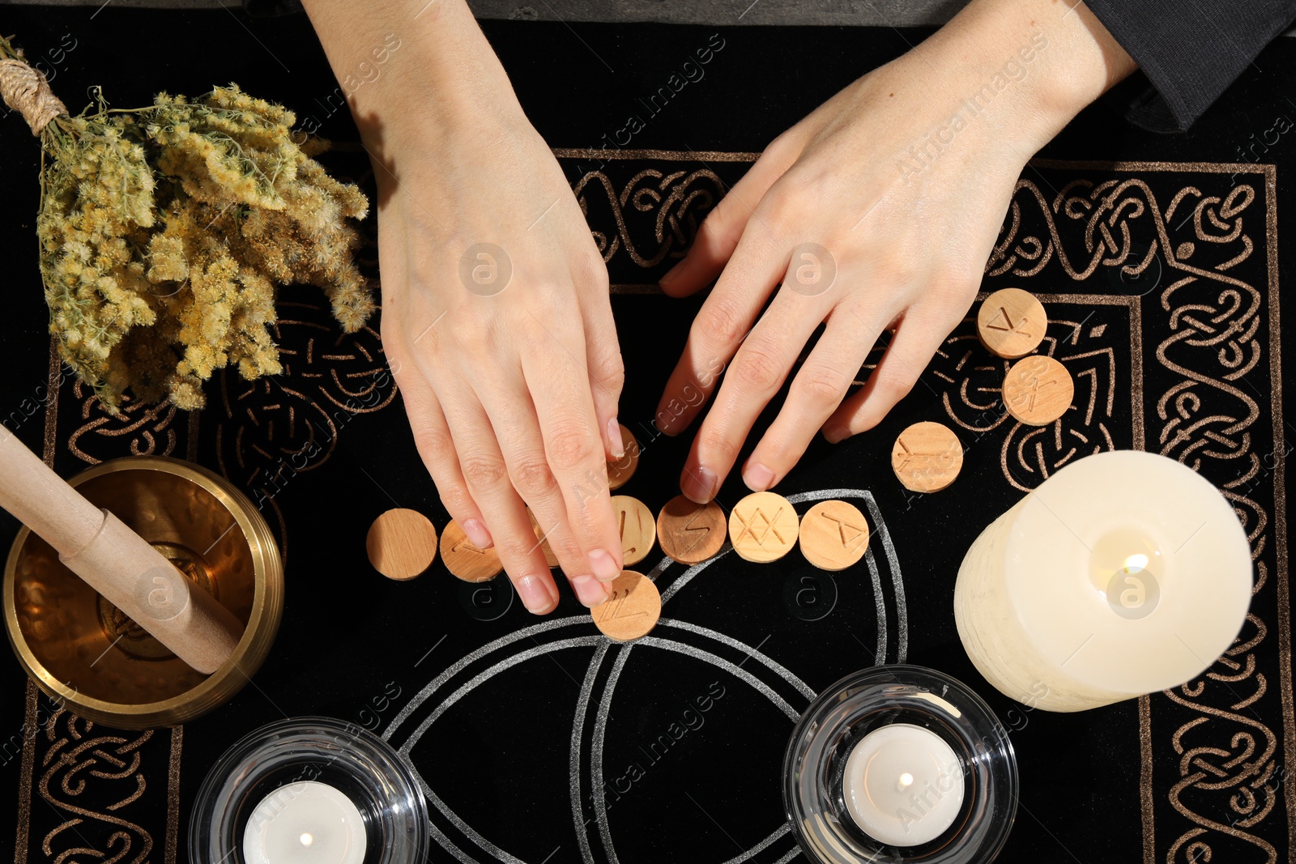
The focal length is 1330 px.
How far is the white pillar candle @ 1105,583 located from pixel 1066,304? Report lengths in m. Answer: ~0.106 m
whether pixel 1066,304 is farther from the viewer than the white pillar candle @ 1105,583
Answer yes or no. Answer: yes
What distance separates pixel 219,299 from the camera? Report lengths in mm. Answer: It's 374 mm away.
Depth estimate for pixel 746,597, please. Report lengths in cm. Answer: Pixel 746,597 sits about 42.5 cm away.
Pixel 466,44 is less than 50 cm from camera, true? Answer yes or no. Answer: yes
